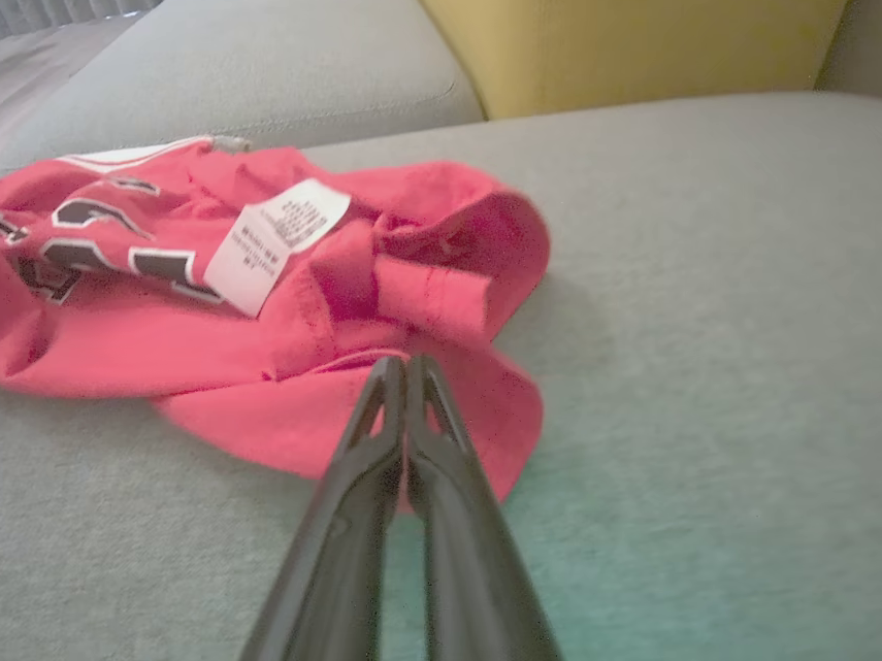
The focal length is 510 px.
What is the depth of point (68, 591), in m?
0.142
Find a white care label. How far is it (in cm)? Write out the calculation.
Pixel: (282, 224)
Endpoints: (221, 295), (319, 182)
Apparent size = sqrt((319 - 221)**2 + (295 - 182)**2) = 150 px
True size ~ 5.5 cm
Distance from the camera = focal length * true size / apparent size = 510 * 5.5 / 150 = 18.7 cm
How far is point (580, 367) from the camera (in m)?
0.178
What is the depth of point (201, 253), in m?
0.191
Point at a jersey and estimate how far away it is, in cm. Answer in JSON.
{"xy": [62, 252], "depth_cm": 20.4}
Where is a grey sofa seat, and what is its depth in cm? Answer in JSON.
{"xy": [782, 334], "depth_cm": 18.0}
